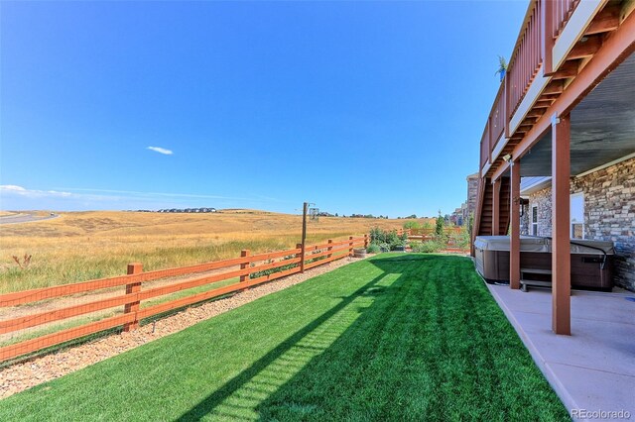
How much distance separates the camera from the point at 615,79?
2.49 metres

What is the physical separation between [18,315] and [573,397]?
8.54m

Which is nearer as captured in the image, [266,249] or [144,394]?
[144,394]

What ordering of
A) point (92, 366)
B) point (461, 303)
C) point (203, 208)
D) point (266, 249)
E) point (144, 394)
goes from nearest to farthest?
point (144, 394), point (92, 366), point (461, 303), point (266, 249), point (203, 208)

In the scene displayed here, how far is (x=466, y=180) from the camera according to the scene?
24.4m

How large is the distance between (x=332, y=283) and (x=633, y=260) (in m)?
5.63

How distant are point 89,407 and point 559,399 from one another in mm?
3538

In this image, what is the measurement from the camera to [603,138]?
4.20 meters

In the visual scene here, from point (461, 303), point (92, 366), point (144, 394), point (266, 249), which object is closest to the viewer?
point (144, 394)

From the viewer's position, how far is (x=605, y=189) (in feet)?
19.5

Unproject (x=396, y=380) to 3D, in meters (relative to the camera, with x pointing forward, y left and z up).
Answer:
(2.42, -0.69, -1.48)

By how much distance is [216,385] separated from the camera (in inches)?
95.8

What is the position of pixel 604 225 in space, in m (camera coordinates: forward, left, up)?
(5.94, -6.12, -0.31)

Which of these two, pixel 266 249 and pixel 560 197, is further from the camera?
pixel 266 249

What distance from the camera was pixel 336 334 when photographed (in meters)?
3.56

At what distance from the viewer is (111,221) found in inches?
1690

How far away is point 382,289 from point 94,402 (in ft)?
16.0

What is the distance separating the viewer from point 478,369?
2.57m

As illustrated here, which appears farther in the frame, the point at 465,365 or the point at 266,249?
the point at 266,249

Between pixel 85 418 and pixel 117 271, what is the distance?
8946mm

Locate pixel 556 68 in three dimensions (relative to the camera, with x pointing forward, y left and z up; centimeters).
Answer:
(252, -216, 129)

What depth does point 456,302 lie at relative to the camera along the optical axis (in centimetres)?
478

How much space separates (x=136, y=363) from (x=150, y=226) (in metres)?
44.8
